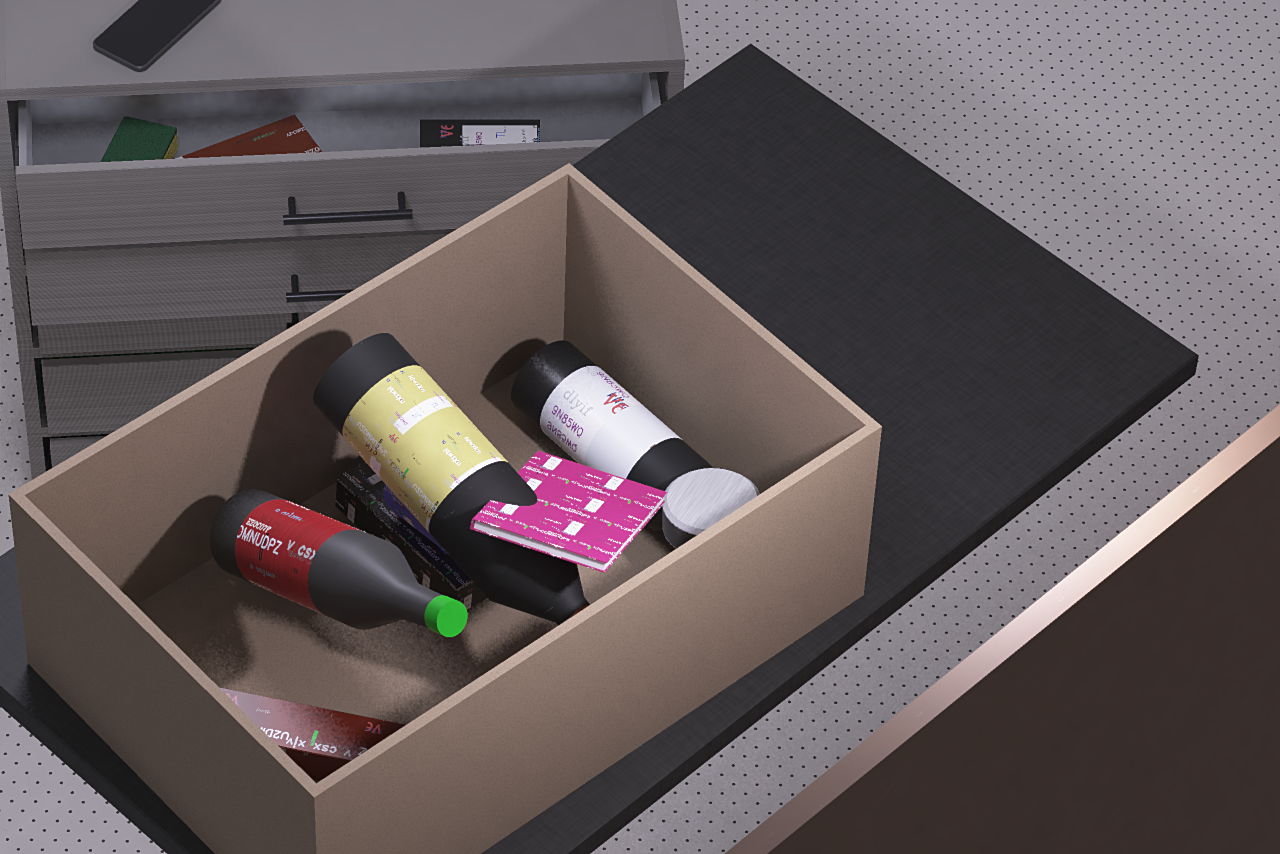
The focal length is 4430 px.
Input: What's the distance between the bottle @ 442,473 and the book @ 573,512? Say it as you would aloud.
Output: eleven centimetres
Input: At what distance from the camera does the bottle @ 442,473 appear? Say it as you would aloud.
Output: three hundred sixty-five centimetres
Input: How much distance separates the camera from the book @ 573,512? Say it as you would aloud.
Output: three hundred sixty-five centimetres
Input: Which is nearer to us in this shot, the spot at 1149,261 or the spot at 557,800?
Output: the spot at 557,800
Input: How far back from the lens is the spot at 554,112? Say it as you would aloud.
Output: four hundred eighty centimetres
Input: Report the depth value at the spot at 301,73. Say it as you would aloud.
Output: four hundred sixty-four centimetres
Input: Range to the spot at 436,501? Say it as you would aloud.
Output: three hundred sixty-five centimetres
Input: For this image, determine the depth of the spot at 305,482. Say it as you would aloud.
Output: three hundred eighty-eight centimetres
